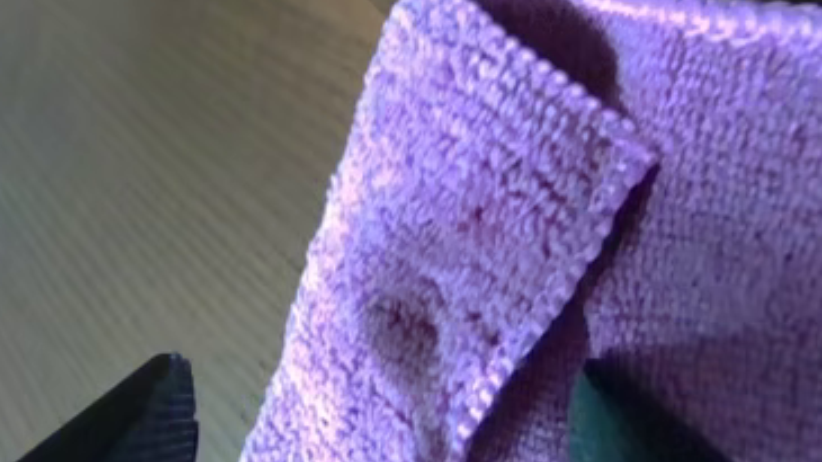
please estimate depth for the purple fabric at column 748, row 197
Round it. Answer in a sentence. The purple fabric at column 748, row 197 is at a depth of 3 in.
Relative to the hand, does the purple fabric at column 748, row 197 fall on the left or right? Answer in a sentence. With respect to the fingers, the purple fabric at column 748, row 197 is located on the right.
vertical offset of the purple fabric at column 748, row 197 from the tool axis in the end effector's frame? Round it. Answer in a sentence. Viewed through the wrist-mounted camera, the purple fabric at column 748, row 197 is displaced vertically from the gripper's boresight by 1 in up.
